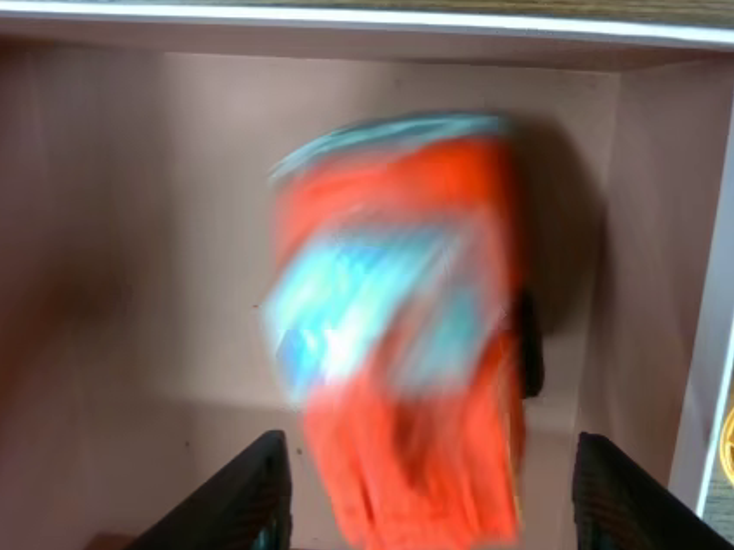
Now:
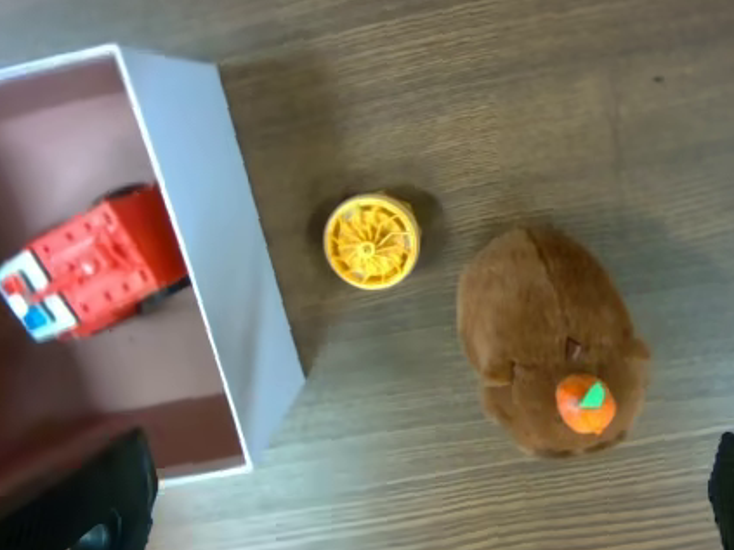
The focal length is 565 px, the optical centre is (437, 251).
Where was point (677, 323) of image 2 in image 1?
out of view
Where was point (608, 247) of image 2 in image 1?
out of view
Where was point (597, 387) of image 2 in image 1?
out of view
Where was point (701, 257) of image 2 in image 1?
out of view
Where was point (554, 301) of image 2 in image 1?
out of view
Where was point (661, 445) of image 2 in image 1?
out of view
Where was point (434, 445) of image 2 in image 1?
out of view
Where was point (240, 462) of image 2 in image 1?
out of view
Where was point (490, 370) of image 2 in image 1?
out of view
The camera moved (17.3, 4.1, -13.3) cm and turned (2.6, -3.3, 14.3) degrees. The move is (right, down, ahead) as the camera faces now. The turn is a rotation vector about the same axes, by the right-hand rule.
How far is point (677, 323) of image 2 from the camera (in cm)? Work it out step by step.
In image 1: out of view, so can't triangulate
Depth by eye ≈ 32.8 cm
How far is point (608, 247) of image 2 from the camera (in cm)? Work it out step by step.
In image 1: out of view, so can't triangulate
Depth by eye ≈ 31.9 cm
